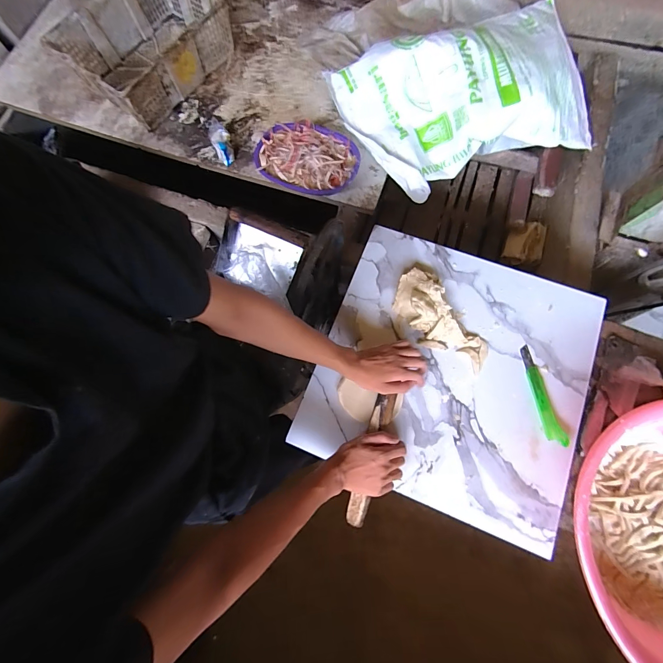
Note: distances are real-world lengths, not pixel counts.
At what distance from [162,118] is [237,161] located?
30.5 centimetres

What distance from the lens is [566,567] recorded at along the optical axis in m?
1.296

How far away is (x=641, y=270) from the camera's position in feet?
2.729

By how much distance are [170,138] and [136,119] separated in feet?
0.379

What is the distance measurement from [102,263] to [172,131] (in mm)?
1089

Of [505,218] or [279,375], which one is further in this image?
[505,218]

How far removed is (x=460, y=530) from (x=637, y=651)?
100.3cm

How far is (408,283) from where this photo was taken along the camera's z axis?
672mm

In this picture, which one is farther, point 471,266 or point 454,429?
point 471,266

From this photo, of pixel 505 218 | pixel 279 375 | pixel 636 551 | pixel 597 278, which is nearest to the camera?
pixel 636 551

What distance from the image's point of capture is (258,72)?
110.0cm

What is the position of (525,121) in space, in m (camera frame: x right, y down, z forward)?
(0.523, -0.566, 0.869)

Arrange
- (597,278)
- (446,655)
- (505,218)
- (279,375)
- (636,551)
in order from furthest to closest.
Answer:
(446,655) > (505,218) > (597,278) > (279,375) > (636,551)

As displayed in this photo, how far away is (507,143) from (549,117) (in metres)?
0.118

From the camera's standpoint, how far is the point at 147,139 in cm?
103.5

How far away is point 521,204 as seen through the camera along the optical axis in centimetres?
110.4

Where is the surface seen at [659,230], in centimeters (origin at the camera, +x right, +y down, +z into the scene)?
(83.1, -25.7, 82.8)

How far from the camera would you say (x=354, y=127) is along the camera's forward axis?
949 mm

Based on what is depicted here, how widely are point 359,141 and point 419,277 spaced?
1.816 ft

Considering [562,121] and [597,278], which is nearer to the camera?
[562,121]

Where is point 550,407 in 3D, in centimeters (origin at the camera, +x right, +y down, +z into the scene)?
(40.9, 14.1, 62.0)

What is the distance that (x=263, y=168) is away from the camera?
3.084ft

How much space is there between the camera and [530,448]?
1.993 ft
